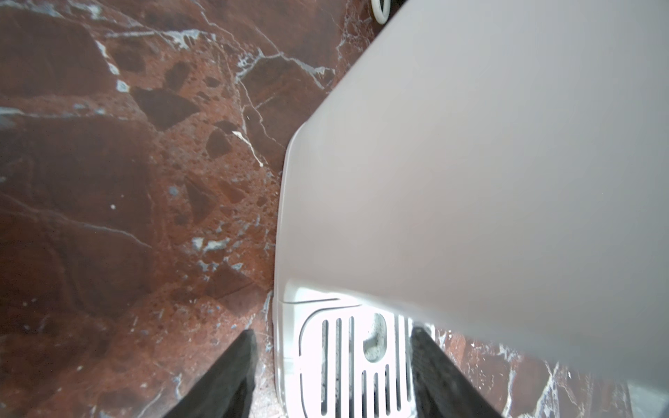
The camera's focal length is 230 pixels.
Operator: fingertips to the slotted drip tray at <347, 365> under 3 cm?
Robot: Nope
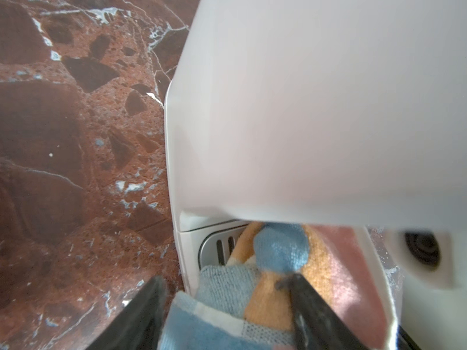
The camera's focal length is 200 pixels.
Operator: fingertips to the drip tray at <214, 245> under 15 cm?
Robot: Yep
